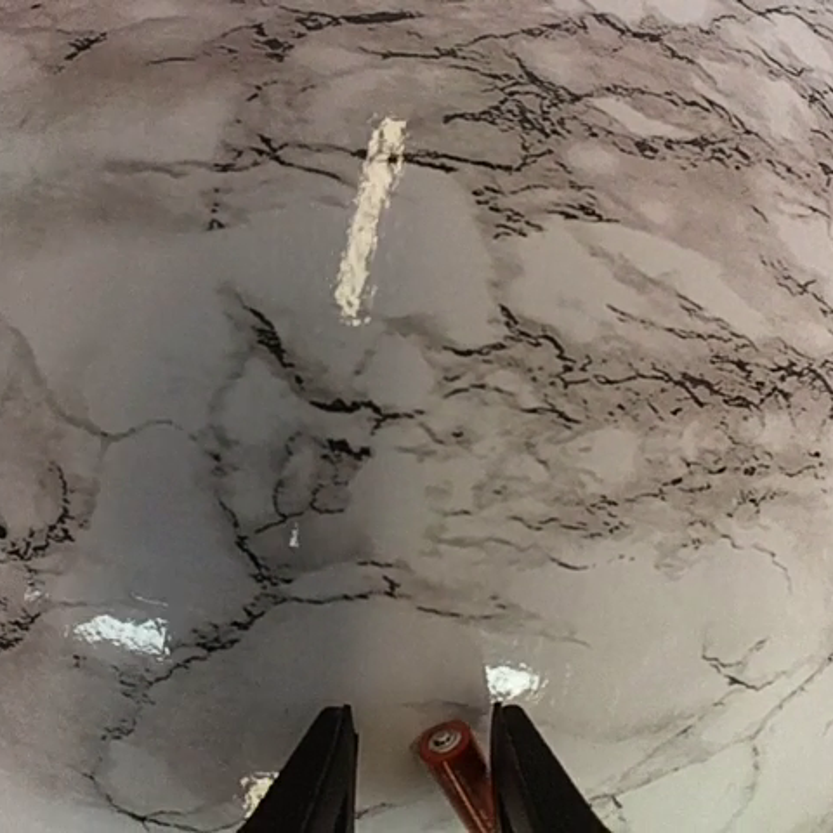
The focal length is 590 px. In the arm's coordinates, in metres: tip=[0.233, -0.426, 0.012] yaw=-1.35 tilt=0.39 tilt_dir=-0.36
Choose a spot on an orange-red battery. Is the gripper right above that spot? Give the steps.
Orange-red battery: pixel (450, 754)
Going straight down, the gripper lands at: (417, 718)
Error right in the picture ≈ 0.005 m
Error up in the picture ≈ -0.008 m
Picture right, in the arm's axes = (cos(yaw), sin(yaw)) = (cos(-1.35), sin(-1.35)) = (0.219, -0.976)
Picture up, in the arm's axes = (-sin(yaw), cos(yaw)) = (0.976, 0.219)
Move = error right × picture right + error up × picture up = 0.005 × (0.219, -0.976) + (-0.008) × (0.976, 0.219) = (-0.007, -0.007) m
Target = tip + move = (0.233, -0.426) + (-0.007, -0.007) = (0.226, -0.433) m
Distance to move = √((-0.007)² + (-0.007)²) = 0.010 m
Lined up (within 0.02 m)? 0.010 < 0.02, so yes
